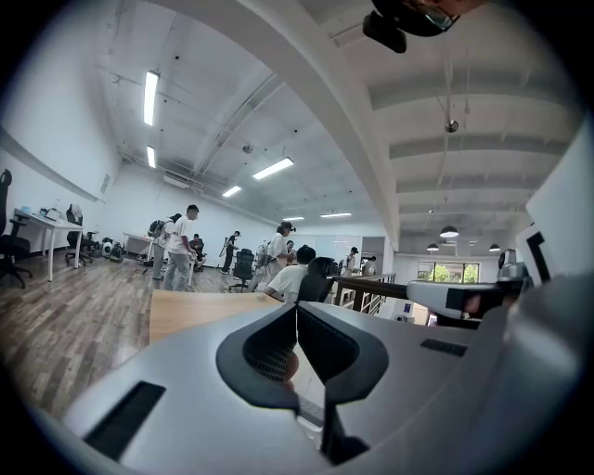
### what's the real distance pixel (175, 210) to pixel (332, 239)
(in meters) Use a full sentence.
The distance of pixel (175, 210) from pixel (332, 239) is about 6.231 m.

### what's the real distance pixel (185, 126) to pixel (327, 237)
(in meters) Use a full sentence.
The distance of pixel (185, 126) from pixel (327, 237) is about 5.904 m.

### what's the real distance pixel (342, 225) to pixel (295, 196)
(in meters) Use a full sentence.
The distance of pixel (342, 225) from pixel (295, 196) is about 2.328 m.

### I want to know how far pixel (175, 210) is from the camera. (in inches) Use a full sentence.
The range from the camera to pixel (175, 210) is 165.6 in.

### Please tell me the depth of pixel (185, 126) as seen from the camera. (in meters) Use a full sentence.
The estimated depth of pixel (185, 126) from the camera is 2.221 m.

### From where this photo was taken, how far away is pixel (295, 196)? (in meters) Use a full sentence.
Relative to the camera, pixel (295, 196) sits at a depth of 5.639 m.

